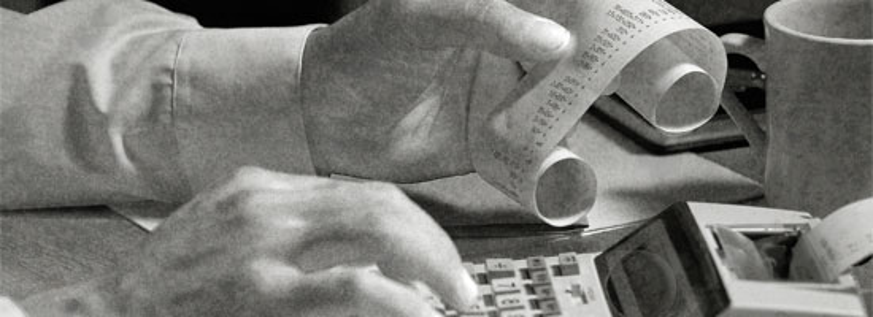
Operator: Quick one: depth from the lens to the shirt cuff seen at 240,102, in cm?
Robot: 80.1 centimetres
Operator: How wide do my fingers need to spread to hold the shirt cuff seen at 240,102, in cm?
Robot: 7.1 centimetres
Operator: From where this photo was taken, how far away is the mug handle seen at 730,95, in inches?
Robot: 30.6 inches
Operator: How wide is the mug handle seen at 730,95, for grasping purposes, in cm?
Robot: 2.6 centimetres
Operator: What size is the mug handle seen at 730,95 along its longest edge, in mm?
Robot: 69 millimetres
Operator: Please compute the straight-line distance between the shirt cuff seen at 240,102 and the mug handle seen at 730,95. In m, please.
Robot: 0.266 metres
